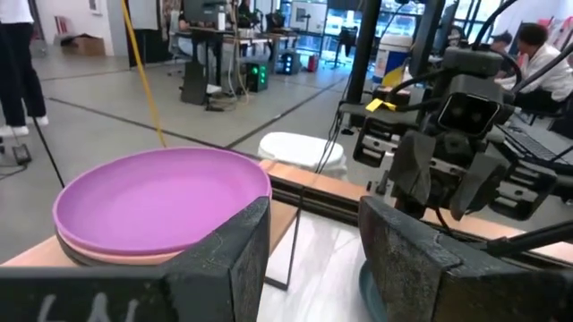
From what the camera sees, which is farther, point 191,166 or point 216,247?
point 191,166

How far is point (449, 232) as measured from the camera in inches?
21.99

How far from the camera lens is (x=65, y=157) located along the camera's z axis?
2178 millimetres

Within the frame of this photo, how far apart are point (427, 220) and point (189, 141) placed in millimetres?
2391

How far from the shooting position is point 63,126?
2.666m

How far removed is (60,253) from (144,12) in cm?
580.7

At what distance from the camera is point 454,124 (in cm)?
29.3

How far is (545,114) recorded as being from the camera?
2835 mm

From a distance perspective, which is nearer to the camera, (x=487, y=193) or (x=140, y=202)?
(x=487, y=193)

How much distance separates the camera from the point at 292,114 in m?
3.577

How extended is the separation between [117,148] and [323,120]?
7.210 ft

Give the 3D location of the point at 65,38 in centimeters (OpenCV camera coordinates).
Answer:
(-396.7, -222.1, 509.6)

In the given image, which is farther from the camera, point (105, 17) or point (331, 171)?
point (105, 17)

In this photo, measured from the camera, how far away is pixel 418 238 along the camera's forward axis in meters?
0.071

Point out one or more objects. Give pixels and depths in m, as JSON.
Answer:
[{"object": "purple plate", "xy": [161, 201], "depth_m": 0.303}]

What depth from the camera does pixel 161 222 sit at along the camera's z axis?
0.276m

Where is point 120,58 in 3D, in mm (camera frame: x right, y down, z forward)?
(-3121, -1948, 5321)

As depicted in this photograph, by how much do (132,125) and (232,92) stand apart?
136.8cm
